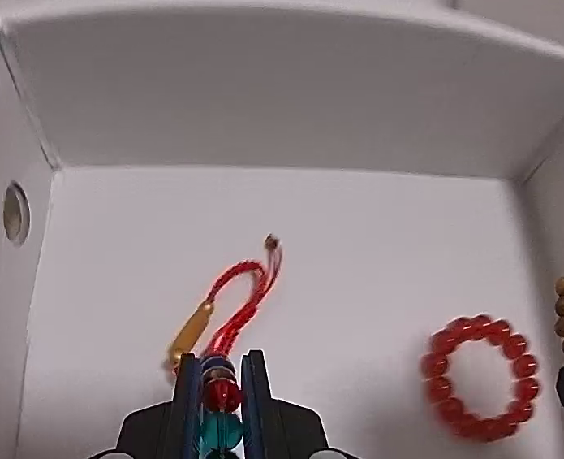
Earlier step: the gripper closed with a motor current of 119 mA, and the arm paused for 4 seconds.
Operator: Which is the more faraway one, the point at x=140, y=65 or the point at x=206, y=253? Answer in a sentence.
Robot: Comparing the point at x=140, y=65 with the point at x=206, y=253, the object at greater depth is the point at x=206, y=253.
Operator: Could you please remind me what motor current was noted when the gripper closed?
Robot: 119 mA
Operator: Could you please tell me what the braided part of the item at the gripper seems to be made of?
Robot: It seems to be made of woven cord or thread.
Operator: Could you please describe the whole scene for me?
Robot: A black gripper is reaching into a white box, with a colourful beaded piece on a braided red cord between its jaws. A ring of red beads lies to the right, and some tan beads are partly visible at the right edge.
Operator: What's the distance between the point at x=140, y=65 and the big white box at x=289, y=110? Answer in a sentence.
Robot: Going straight from the point at x=140, y=65 to the big white box at x=289, y=110 covers 8 centimeters.
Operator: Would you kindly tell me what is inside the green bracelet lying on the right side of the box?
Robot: The bracelet on the right is actually red, and only the bare floor of the box shows inside it.
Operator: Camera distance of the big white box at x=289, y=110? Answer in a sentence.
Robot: The range from the camera to the big white box at x=289, y=110 is 26 centimeters.
